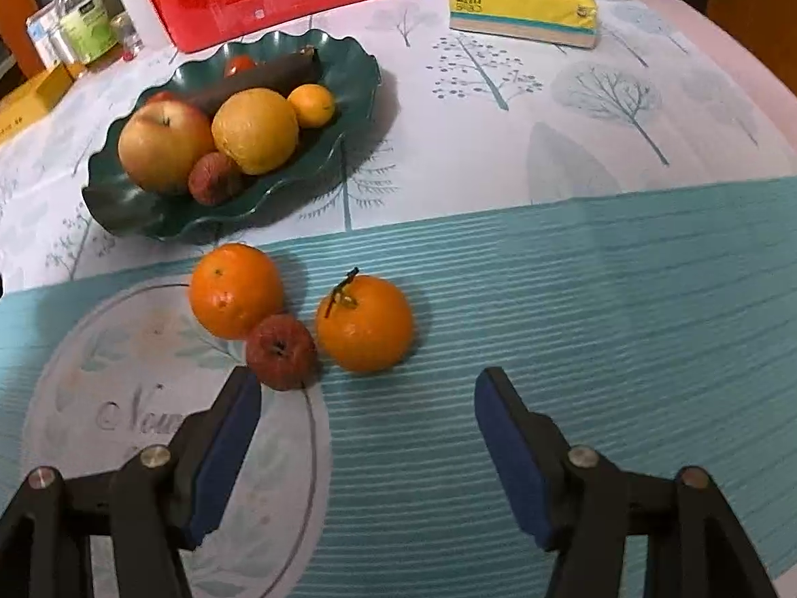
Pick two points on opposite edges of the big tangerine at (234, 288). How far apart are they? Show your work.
True size ≈ 4.4 cm
Endpoints: (195, 318), (272, 261)
Size in pixels = √((272 - 195)² + (318 - 261)²) = 96 px
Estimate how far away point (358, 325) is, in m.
0.156
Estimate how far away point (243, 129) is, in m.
0.223
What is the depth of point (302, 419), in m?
0.168
